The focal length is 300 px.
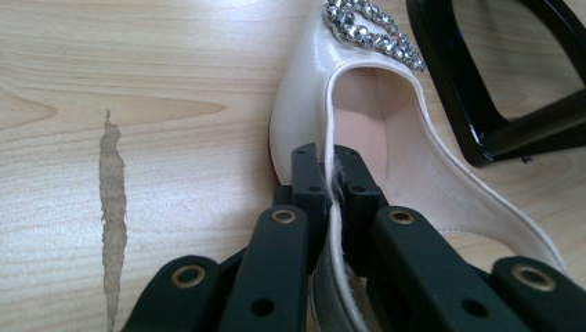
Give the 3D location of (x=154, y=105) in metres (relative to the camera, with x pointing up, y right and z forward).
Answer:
(0.029, -0.066, 0.141)

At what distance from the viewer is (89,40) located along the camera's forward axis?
140 mm

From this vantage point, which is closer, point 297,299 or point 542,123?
point 297,299

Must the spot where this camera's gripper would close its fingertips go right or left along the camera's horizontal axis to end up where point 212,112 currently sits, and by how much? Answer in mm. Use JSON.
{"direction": "left", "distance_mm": 50}

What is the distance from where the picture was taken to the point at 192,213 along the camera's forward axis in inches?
5.18

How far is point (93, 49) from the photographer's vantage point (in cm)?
14.0

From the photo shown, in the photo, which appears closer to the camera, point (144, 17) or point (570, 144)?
point (144, 17)

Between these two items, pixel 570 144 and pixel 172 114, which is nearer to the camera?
pixel 172 114

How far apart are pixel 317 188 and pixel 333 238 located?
1.4 cm

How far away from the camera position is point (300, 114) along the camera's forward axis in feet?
0.434

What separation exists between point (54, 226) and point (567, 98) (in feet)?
0.829

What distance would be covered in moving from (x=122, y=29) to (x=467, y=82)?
8.98 inches

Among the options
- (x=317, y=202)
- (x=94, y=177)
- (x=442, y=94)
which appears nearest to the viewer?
(x=317, y=202)

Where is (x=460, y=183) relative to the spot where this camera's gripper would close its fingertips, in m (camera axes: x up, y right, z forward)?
(0.000, 0.063, 0.016)

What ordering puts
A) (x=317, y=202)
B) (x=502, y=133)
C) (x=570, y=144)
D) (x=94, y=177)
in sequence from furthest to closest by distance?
(x=570, y=144) → (x=502, y=133) → (x=94, y=177) → (x=317, y=202)

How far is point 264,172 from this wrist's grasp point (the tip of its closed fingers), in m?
0.045

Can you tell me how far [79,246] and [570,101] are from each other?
24.5 centimetres

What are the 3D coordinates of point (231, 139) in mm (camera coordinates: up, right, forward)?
(14, -31, 150)

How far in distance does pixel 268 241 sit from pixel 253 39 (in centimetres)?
14.5

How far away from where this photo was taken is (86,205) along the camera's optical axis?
0.386ft

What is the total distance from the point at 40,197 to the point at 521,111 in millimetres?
336

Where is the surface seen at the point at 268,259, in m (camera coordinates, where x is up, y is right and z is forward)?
(-0.019, -0.005, 0.061)

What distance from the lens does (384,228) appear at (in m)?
0.070

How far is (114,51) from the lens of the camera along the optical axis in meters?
0.143

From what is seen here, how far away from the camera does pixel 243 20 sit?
0.179 metres

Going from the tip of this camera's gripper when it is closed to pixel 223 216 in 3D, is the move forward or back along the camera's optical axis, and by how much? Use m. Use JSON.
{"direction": "forward", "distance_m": 0.023}

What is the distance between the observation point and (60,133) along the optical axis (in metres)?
0.123
